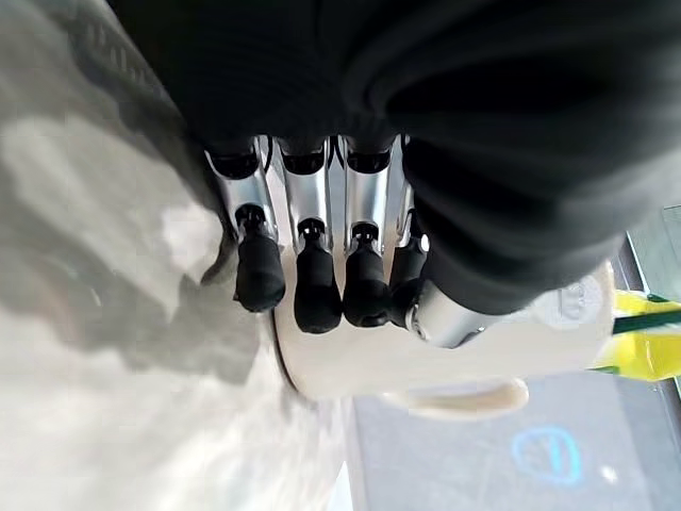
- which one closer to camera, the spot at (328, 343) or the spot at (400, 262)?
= spot at (400, 262)
